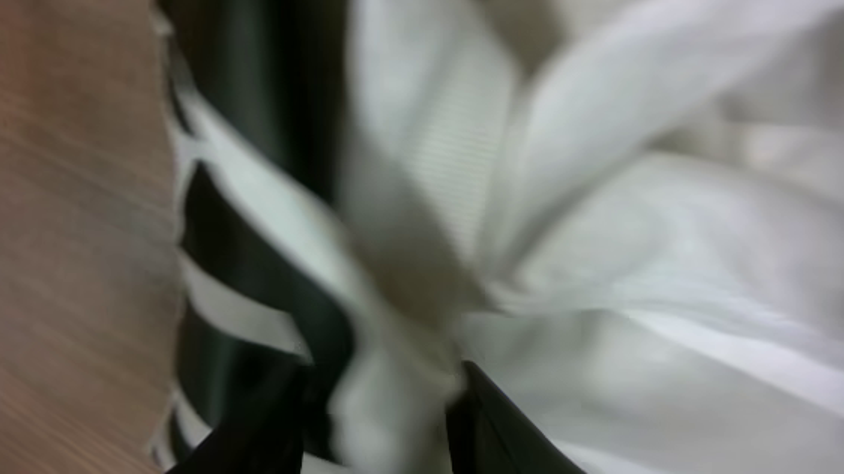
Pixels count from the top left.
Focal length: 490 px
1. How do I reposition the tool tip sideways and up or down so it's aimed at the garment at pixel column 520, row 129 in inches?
Right 1.3 in, then up 1.5 in.
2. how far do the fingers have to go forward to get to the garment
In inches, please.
1.7 in.
